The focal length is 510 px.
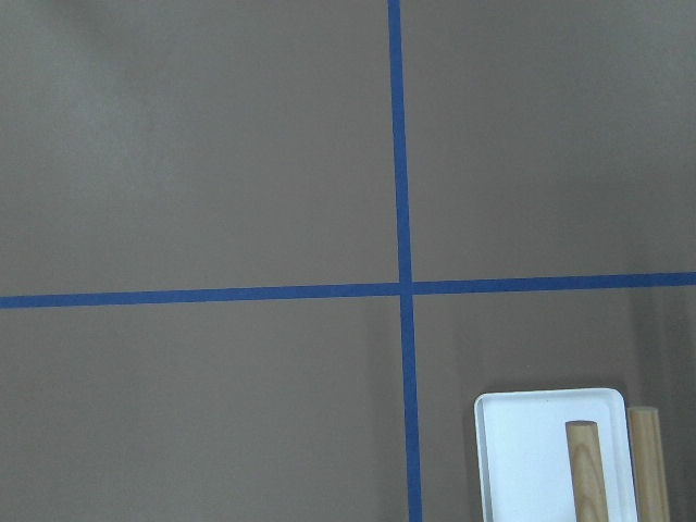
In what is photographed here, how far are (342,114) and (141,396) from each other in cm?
28.0

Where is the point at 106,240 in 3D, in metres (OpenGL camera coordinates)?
(-0.203, 0.019, -0.424)

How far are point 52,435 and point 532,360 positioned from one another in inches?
15.11

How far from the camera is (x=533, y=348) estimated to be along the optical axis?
0.382m

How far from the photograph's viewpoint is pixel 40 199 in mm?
435

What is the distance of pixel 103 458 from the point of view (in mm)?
401

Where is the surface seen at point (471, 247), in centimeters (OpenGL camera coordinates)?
(9.6, 1.3, -39.6)

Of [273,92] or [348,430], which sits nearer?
[348,430]

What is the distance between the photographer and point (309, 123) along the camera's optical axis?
0.421 meters

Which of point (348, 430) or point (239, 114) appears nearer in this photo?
point (348, 430)

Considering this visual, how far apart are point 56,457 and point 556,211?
1.451ft

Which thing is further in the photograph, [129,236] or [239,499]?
[129,236]

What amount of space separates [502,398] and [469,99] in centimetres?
23.7

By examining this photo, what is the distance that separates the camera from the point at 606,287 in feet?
1.255

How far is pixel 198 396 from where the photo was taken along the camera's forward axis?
40.1 centimetres

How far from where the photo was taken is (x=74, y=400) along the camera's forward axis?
0.409 m

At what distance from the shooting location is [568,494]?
36.6cm

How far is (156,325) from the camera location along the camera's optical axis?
41.1 cm

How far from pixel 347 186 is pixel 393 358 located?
142mm

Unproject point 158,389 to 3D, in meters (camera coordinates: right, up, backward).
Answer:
(-0.152, -0.101, -0.404)

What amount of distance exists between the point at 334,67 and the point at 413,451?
315 millimetres
